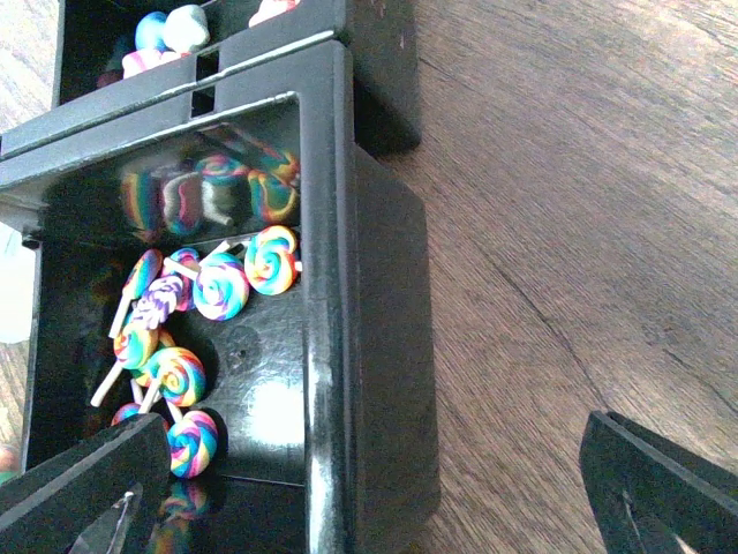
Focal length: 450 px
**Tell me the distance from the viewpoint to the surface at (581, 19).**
approx. 14.4 cm

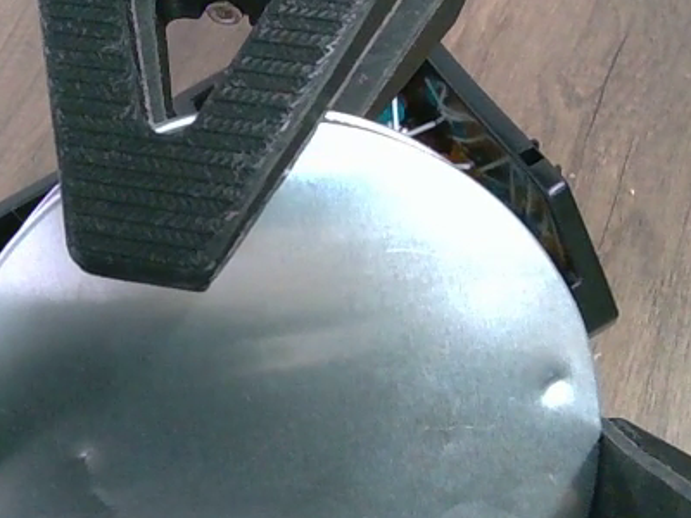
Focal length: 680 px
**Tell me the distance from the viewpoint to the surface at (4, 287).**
approx. 7.4 cm

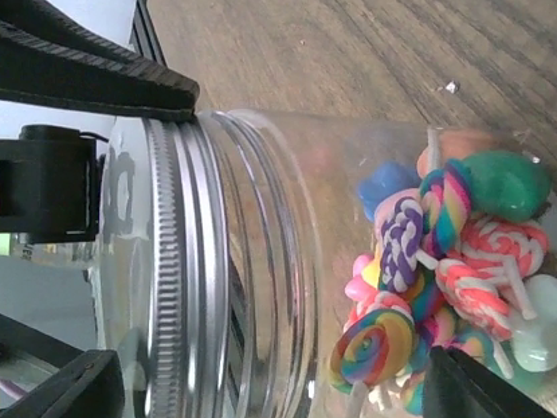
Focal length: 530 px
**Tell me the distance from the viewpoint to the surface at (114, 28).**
approx. 65.3 cm

